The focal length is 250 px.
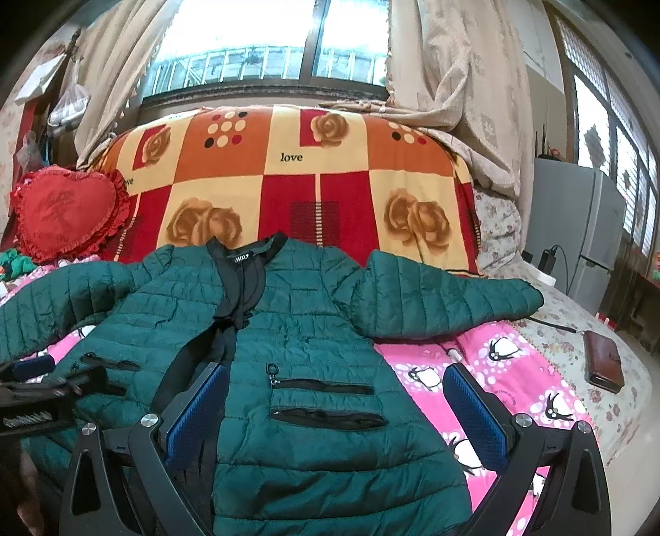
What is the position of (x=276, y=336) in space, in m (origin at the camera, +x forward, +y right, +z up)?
(0.352, -0.078, -0.062)

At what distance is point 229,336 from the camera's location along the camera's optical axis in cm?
32.6

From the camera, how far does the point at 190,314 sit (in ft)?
1.197

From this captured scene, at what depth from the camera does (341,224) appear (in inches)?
22.41

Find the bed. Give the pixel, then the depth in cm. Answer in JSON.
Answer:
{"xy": [515, 371], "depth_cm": 29.7}

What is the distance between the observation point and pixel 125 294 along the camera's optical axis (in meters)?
0.352

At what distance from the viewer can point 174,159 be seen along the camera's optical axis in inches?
21.12

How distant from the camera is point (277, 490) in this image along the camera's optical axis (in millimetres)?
143

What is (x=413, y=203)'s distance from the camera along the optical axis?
1.948 feet

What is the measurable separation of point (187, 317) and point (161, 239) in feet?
0.987

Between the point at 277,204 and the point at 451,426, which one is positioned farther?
the point at 277,204

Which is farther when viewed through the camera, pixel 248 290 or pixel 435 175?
pixel 435 175

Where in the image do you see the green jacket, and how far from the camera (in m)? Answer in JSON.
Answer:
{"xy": [297, 354], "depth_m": 0.309}

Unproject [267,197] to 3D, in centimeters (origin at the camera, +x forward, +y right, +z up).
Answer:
(55.7, -15.3, 22.5)

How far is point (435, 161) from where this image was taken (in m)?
0.601

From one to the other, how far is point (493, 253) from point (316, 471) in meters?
0.744

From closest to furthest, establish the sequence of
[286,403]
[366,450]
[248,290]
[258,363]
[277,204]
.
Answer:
[366,450] → [286,403] → [258,363] → [248,290] → [277,204]

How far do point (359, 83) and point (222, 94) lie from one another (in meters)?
0.568

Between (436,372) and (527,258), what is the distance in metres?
0.745
